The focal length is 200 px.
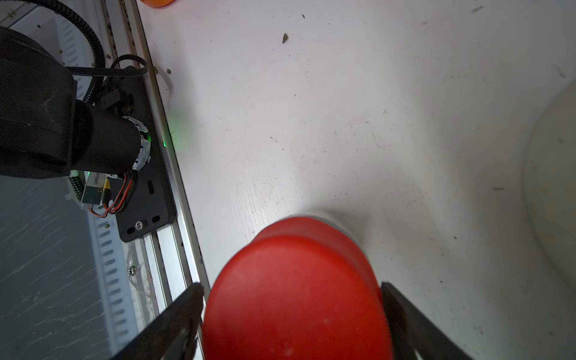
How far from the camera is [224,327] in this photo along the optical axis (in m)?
0.070

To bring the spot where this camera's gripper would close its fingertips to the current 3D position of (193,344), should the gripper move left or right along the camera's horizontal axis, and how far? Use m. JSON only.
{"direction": "left", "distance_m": 0.043}

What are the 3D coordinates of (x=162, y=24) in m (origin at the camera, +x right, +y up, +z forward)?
(-0.170, 0.192, 0.270)

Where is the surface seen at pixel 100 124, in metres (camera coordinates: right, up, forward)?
(-0.180, 0.047, 0.192)

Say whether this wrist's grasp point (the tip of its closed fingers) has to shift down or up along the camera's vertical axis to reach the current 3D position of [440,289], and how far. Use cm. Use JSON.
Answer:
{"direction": "down", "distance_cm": 3.9}

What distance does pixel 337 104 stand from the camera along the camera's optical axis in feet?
0.687

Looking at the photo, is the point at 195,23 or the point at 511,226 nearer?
the point at 511,226

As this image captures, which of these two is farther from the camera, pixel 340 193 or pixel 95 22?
pixel 95 22

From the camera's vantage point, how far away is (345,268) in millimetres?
65

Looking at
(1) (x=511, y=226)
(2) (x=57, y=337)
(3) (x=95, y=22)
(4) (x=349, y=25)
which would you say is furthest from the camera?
(3) (x=95, y=22)

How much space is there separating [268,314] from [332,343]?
21mm

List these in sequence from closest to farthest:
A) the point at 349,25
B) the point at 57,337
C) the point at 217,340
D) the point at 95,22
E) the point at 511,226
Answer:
the point at 217,340 < the point at 511,226 < the point at 349,25 < the point at 57,337 < the point at 95,22

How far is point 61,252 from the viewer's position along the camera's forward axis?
0.845 ft

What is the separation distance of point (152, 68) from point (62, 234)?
0.761ft

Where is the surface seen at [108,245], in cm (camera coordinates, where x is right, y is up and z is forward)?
(-22.1, -7.7, 24.6)

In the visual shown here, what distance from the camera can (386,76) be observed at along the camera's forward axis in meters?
0.202

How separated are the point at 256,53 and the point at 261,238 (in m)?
0.225

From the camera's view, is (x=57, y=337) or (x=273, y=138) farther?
(x=57, y=337)

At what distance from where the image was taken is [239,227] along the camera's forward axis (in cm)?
21.7

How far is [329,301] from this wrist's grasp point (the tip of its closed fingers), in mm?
37

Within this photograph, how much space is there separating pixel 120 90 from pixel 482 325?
0.435 meters

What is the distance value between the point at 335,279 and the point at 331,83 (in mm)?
196

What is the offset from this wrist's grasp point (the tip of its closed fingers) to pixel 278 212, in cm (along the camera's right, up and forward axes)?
(-1.2, 1.7, 11.5)

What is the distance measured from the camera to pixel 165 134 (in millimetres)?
249

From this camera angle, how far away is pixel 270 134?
0.221m

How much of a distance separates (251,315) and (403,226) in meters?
0.165

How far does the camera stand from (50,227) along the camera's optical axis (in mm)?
265
